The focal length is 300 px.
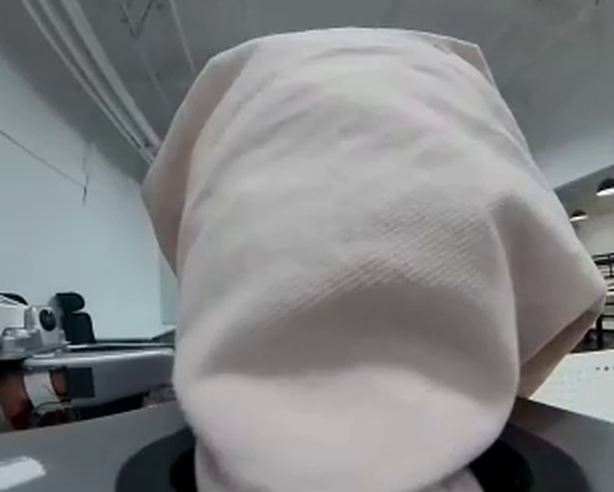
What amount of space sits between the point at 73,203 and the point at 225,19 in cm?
221.8

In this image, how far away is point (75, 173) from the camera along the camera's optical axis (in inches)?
93.96

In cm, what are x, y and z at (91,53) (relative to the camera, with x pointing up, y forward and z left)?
(123.6, 161.6, 148.8)

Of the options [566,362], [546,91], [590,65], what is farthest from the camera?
[546,91]

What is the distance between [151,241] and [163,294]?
69.1 centimetres

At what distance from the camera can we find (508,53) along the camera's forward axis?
2796mm

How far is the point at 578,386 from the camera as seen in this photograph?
1.135 ft

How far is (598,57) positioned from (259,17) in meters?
4.077

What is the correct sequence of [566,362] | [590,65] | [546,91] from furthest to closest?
1. [546,91]
2. [590,65]
3. [566,362]

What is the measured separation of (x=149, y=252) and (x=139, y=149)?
1.308 m

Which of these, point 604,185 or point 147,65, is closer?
point 147,65

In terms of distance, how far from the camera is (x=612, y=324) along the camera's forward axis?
266.8 centimetres

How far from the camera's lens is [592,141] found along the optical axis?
2655 millimetres

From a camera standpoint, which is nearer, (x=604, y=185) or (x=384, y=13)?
(x=384, y=13)

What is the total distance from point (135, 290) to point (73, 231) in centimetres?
109.7

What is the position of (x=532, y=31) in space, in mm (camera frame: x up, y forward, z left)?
(2455, 2364, -2506)

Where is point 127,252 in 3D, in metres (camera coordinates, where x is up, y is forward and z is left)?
(-0.086, 3.222, 2.013)

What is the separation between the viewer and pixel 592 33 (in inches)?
81.19

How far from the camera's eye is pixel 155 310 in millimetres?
3610

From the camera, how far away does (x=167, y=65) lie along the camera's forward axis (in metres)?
3.005

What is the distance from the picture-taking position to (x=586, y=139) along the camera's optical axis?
8.964 feet

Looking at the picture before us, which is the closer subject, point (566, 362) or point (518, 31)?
point (566, 362)

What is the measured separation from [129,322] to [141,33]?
291.6cm
